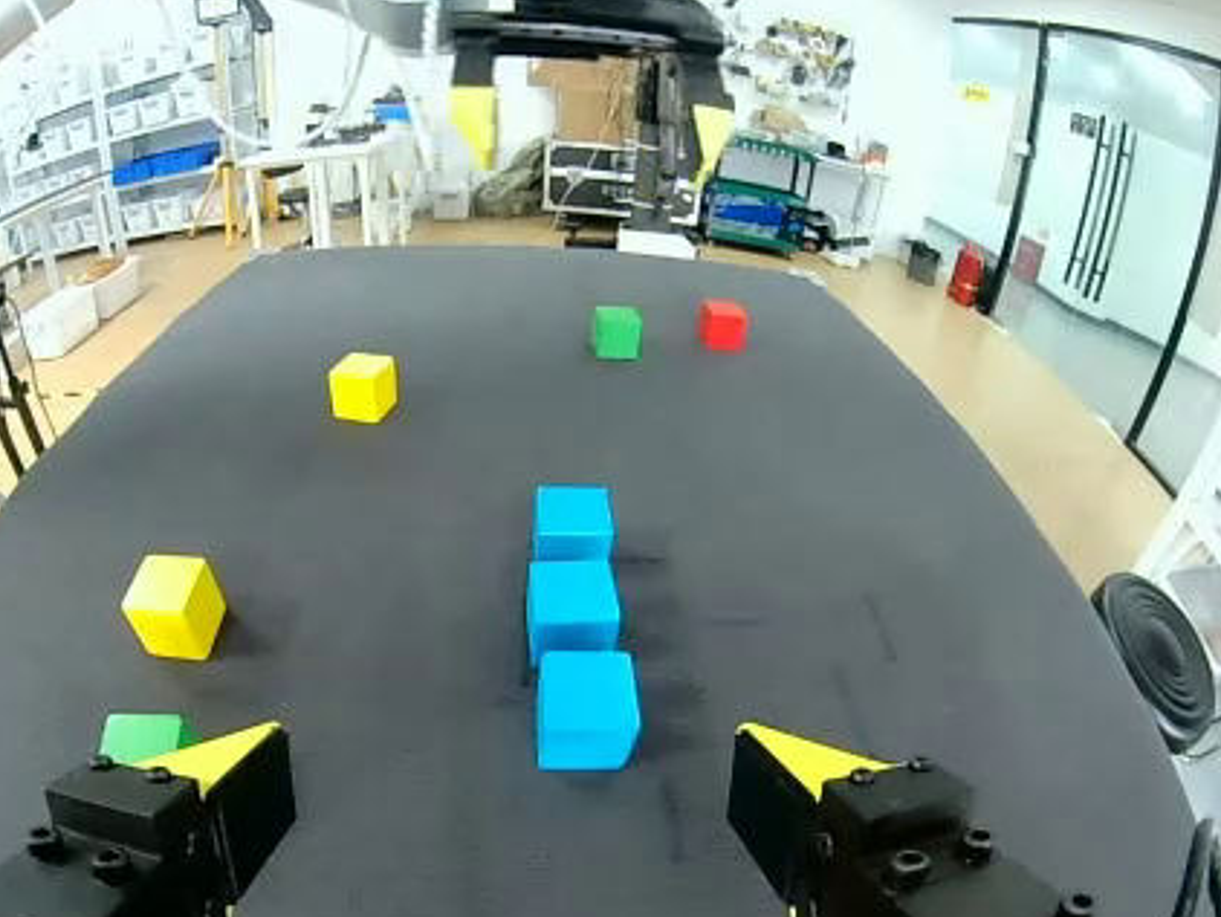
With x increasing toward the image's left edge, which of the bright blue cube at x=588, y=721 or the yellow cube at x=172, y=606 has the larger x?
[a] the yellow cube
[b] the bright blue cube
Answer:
a
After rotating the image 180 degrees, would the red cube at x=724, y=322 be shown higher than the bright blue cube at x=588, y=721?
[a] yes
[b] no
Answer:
b
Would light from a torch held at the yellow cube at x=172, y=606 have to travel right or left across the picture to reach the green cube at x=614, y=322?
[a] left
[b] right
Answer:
b
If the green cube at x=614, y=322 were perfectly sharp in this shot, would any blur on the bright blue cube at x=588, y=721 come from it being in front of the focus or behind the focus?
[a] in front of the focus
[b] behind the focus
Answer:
a
